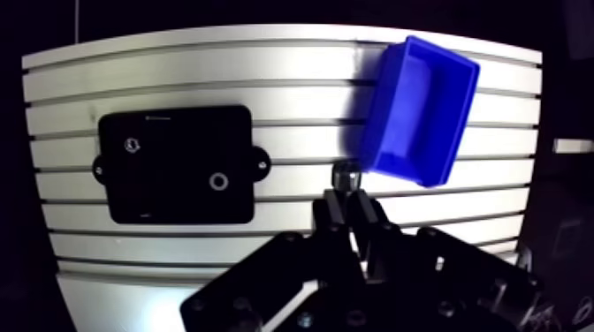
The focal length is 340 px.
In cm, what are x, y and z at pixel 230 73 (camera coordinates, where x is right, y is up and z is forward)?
(-6.5, 11.6, 39.8)

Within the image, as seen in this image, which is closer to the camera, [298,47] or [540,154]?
[298,47]

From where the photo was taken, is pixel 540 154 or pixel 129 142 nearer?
pixel 129 142

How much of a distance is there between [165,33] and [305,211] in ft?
0.968

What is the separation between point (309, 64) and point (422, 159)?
19.3cm

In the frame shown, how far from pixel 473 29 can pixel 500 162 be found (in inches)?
38.55

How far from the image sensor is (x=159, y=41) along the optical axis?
0.380m

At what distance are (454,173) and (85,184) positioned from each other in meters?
0.533

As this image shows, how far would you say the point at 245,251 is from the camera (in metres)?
0.463

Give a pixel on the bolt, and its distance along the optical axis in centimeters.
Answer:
[346,177], 16.8 centimeters

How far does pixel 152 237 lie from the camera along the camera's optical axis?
450 millimetres

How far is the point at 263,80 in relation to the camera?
16.13 inches

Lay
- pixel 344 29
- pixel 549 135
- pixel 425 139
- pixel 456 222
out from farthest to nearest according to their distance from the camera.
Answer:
pixel 549 135, pixel 456 222, pixel 425 139, pixel 344 29

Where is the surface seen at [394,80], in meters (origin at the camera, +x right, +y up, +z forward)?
(0.121, 0.097, 0.349)

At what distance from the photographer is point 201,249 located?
18.04 inches

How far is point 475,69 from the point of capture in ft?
1.120

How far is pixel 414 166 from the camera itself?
1.412 ft

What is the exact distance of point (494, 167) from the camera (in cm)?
45.5
